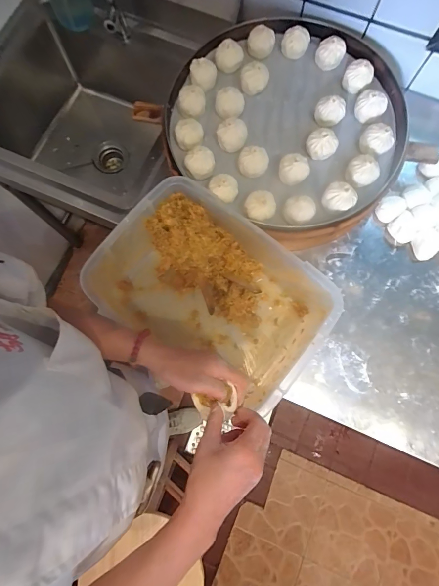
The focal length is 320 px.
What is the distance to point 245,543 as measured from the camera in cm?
123.8

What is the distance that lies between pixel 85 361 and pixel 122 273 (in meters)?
0.373

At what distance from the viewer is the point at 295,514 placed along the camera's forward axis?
126.0cm

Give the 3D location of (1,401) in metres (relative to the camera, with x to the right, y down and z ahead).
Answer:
(-0.155, 0.077, 0.224)

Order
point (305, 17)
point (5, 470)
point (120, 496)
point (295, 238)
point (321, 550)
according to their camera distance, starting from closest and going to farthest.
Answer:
point (5, 470) → point (120, 496) → point (295, 238) → point (305, 17) → point (321, 550)

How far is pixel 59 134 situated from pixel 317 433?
1492 mm

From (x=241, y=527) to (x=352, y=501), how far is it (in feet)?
1.506

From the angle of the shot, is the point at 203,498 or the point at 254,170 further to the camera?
the point at 254,170

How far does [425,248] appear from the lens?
2.284ft

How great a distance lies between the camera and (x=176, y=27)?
2.802ft

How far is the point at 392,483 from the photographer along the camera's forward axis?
50.59 inches

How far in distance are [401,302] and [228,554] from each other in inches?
46.78

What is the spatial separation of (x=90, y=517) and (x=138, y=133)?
3.695 ft

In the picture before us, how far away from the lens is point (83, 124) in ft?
3.473

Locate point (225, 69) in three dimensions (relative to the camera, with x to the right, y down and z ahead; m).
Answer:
(0.014, -0.500, 0.721)

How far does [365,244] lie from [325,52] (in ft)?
1.380

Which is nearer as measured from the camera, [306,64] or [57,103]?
[306,64]

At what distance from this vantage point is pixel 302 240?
65.5cm

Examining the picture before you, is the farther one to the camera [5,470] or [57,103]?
[57,103]

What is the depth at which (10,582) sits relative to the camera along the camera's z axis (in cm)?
19.2

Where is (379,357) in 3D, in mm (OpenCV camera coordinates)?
(329, 132, 659)

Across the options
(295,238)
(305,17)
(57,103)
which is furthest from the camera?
(57,103)

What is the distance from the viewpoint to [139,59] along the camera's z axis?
3.083ft
